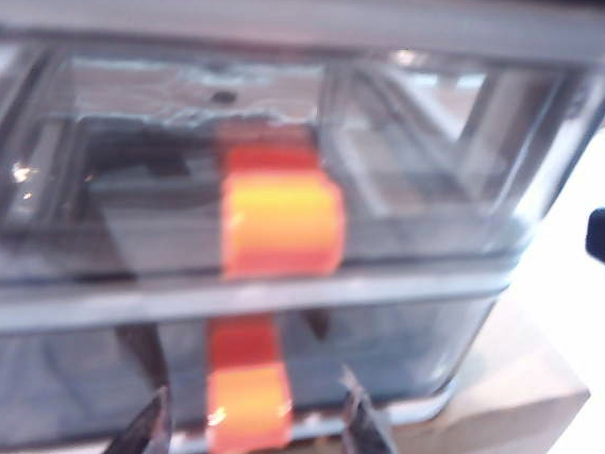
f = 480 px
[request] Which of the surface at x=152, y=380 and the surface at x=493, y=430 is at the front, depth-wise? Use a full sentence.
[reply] Between the surface at x=152, y=380 and the surface at x=493, y=430, the one closer to the camera is the surface at x=152, y=380.
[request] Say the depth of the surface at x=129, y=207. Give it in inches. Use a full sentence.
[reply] In camera coordinates, the surface at x=129, y=207 has a depth of 3.9 inches.
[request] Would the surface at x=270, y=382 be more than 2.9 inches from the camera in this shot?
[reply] Yes
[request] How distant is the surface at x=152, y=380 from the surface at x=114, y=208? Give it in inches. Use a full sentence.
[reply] A straight line from the surface at x=114, y=208 to the surface at x=152, y=380 would be 1.8 inches long.
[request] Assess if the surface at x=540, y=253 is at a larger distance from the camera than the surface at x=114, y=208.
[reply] Yes
